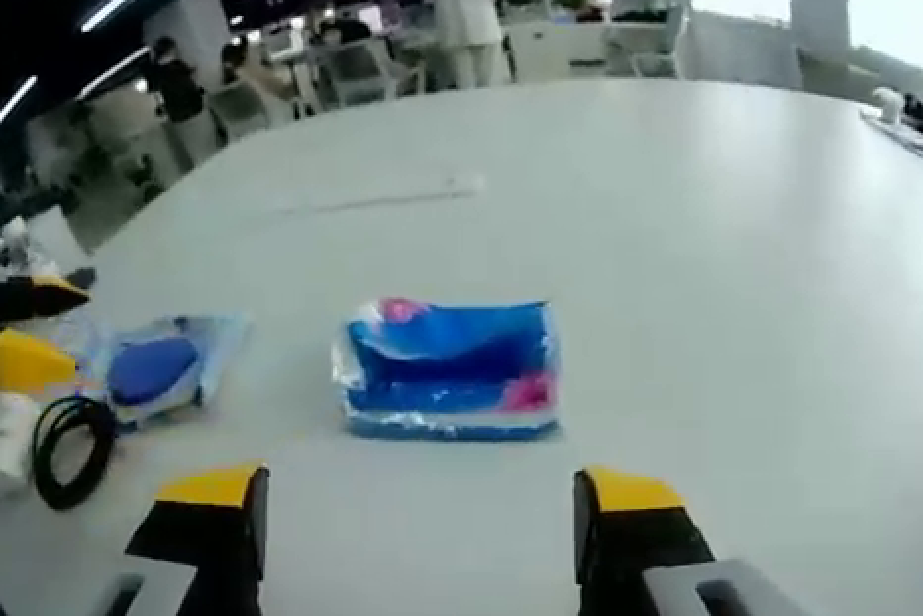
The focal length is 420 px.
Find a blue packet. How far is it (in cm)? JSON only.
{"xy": [468, 373], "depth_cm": 24.7}
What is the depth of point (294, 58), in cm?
316.8
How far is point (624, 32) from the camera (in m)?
2.520
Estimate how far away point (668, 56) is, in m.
2.133
